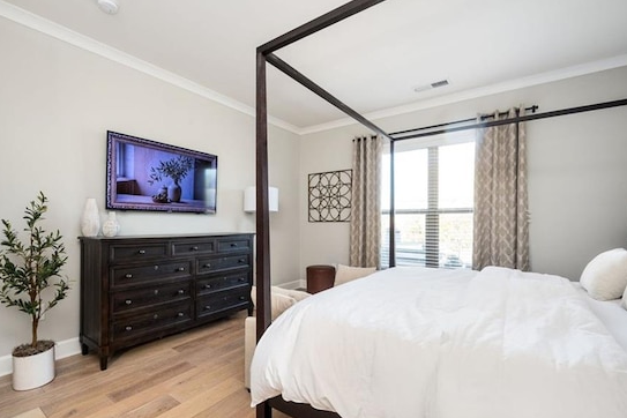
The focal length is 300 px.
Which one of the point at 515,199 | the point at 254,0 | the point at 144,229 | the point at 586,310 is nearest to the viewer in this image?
the point at 586,310

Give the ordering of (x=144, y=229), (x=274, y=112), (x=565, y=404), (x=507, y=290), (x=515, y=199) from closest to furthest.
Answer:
(x=565, y=404) → (x=507, y=290) → (x=144, y=229) → (x=515, y=199) → (x=274, y=112)

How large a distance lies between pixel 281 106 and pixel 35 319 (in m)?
3.48

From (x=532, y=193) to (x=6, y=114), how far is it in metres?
4.87

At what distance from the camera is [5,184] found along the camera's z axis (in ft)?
6.73

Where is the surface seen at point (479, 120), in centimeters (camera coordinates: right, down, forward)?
(190, -101, 363)

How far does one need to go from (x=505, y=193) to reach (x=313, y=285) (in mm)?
2506

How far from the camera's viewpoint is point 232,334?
2.91 meters

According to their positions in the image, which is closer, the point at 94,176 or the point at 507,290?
the point at 507,290

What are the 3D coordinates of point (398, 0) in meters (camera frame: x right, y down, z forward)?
(0.60, -1.48, 2.25)

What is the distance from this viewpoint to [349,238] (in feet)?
14.6

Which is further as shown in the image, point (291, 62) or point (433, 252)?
point (433, 252)

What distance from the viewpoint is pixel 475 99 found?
12.2 feet

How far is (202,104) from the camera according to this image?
3.53 m

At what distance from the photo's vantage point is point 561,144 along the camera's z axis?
3.30 metres

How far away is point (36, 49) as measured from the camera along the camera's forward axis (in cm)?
224

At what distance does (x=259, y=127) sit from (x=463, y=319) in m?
1.30

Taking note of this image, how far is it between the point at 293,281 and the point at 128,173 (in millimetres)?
3003

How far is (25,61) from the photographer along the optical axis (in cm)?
219

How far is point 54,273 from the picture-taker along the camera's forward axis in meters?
2.00

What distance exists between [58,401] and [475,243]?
13.1 ft

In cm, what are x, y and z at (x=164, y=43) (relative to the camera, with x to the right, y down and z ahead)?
(-134, -147, 262)

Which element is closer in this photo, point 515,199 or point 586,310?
point 586,310
